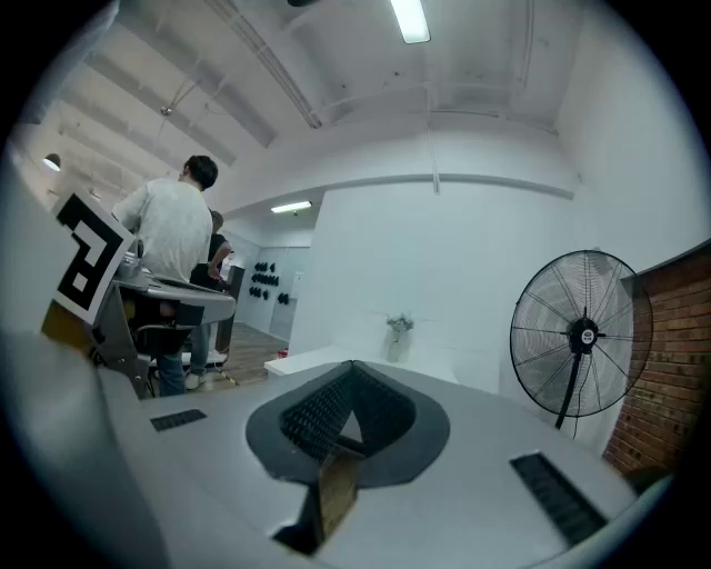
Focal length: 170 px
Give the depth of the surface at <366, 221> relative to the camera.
4.5ft

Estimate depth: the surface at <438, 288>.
3.4ft

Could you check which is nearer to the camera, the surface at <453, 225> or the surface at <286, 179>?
the surface at <453, 225>

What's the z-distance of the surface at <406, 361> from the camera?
3.3ft

